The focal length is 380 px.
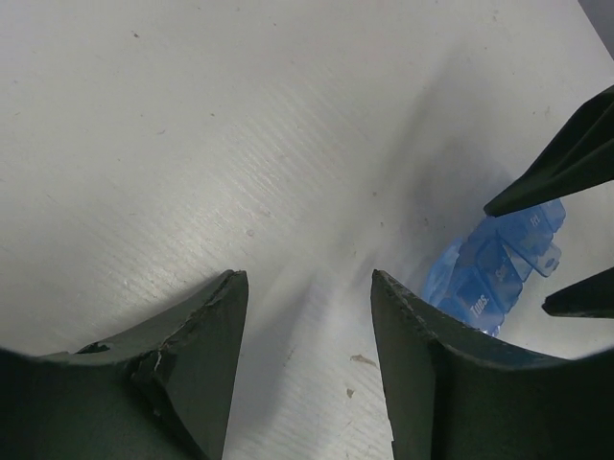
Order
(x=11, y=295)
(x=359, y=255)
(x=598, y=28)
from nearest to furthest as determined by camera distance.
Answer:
(x=11, y=295), (x=359, y=255), (x=598, y=28)

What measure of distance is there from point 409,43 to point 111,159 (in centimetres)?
19.8

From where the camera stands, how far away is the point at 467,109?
26.3 centimetres

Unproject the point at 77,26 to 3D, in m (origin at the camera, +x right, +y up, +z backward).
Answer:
(-0.087, 0.078, -0.140)

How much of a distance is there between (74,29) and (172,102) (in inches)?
1.63

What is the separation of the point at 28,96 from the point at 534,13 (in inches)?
16.29

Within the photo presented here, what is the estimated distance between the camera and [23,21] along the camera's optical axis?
131mm

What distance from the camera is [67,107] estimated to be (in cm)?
13.3

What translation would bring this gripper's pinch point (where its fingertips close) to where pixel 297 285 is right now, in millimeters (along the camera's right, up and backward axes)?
(-4, -5, -19)

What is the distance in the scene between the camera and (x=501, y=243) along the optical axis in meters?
0.214

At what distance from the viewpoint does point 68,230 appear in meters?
0.127

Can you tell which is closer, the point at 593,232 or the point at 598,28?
the point at 593,232

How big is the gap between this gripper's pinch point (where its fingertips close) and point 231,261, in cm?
3.2

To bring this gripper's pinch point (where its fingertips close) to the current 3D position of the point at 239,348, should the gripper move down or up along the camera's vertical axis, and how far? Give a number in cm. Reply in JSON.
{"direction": "down", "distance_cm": 2.3}

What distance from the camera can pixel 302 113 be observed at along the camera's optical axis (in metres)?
0.187

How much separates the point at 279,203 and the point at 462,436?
125 millimetres

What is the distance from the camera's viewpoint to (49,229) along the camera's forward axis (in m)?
0.124

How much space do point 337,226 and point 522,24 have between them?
29.6 centimetres

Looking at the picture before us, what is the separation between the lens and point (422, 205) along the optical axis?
0.220 metres

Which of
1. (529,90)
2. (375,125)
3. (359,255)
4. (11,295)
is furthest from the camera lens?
(529,90)

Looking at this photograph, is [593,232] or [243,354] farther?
[593,232]

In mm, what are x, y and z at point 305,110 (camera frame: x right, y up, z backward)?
(-1, 62, -188)

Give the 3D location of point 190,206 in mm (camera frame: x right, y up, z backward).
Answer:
(-47, 11, -150)

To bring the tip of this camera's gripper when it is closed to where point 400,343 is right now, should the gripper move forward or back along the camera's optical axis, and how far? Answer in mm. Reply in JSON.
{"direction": "back", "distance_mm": 52}

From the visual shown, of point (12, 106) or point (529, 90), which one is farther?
point (529, 90)

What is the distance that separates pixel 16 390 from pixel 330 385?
0.144 metres

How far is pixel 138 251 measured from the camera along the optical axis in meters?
0.137
